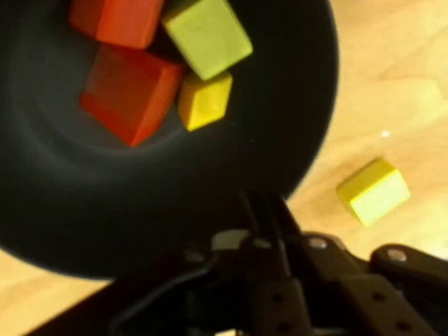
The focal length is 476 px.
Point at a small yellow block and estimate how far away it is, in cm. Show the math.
Location: (205, 102)
Endpoints: (178, 104), (228, 99)
Apparent size = sqrt((228 - 178)**2 + (104 - 99)**2) = 50 px
Physical size ~ 2.6 cm
Distance from the camera = focal length * physical size / apparent size = 476 * 2.6 / 50 = 24.8 cm
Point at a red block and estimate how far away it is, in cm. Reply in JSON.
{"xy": [128, 6], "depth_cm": 19.6}
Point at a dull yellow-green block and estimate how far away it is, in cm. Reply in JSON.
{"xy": [213, 32], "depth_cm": 21.3}
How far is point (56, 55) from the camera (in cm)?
23.2
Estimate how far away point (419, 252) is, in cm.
12.4
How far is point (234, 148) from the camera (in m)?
0.254
